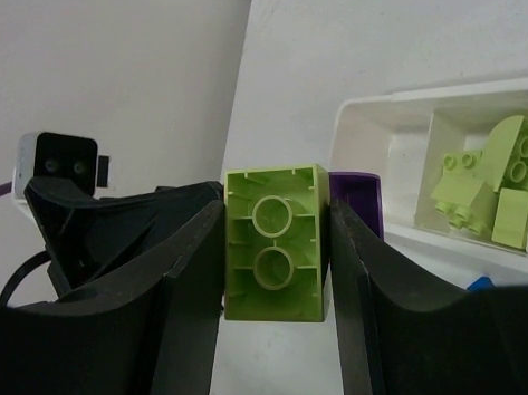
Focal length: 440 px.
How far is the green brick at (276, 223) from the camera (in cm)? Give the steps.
True span ≈ 4.5 cm
Endpoints: (276, 167), (276, 320)
Span in pixels = 320 − 167 = 153 px
Depth = focal length × true span / span in pixels = 440 × 4.5 / 153 = 12.9 cm
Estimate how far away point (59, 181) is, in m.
0.244
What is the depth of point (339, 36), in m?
0.533
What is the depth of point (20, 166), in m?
0.276
